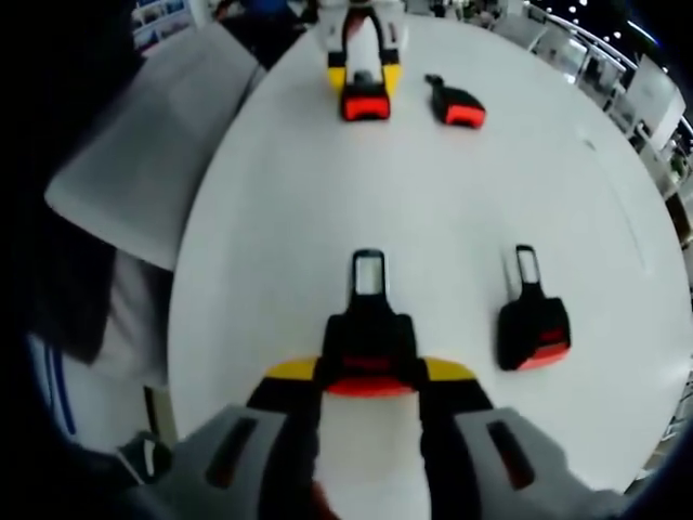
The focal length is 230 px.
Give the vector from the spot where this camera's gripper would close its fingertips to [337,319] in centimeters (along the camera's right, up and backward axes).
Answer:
(-1.5, 2.9, -0.1)

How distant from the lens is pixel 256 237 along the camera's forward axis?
170mm

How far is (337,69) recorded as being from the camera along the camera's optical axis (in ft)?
0.616

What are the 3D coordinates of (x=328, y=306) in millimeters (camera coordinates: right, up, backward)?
(-18, -29, -147)

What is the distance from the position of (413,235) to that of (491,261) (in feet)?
0.210

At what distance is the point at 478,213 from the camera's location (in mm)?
167

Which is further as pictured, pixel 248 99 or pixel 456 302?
pixel 248 99

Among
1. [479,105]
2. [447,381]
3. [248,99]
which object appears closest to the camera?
[447,381]

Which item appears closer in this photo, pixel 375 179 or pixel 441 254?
pixel 441 254

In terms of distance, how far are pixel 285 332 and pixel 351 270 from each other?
6.1 centimetres

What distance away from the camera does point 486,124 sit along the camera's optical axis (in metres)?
0.216

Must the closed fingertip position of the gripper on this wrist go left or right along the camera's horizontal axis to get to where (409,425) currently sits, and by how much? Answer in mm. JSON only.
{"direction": "right", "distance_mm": 30}

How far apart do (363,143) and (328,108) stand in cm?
8.8

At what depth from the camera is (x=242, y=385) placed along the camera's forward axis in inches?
5.05

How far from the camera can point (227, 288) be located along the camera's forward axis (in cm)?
15.5

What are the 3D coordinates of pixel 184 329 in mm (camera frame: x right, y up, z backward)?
(-143, -57, -144)

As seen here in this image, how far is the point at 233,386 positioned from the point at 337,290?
0.105m

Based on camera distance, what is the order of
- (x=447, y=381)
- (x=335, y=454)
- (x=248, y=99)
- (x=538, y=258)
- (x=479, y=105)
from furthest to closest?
(x=248, y=99) > (x=479, y=105) > (x=538, y=258) > (x=335, y=454) > (x=447, y=381)

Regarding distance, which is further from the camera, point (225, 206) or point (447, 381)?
point (225, 206)

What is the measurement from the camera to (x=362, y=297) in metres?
0.135

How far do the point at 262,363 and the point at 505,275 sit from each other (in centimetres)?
18.5

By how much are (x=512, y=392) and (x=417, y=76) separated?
0.422m

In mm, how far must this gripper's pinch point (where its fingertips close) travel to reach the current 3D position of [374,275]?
59

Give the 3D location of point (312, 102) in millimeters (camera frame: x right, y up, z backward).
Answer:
(-58, 208, -244)

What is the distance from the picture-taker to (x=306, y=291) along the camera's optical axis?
0.151m

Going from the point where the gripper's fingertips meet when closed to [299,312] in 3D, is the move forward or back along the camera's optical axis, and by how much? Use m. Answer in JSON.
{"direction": "forward", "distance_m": 0.021}

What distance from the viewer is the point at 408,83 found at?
25.7cm
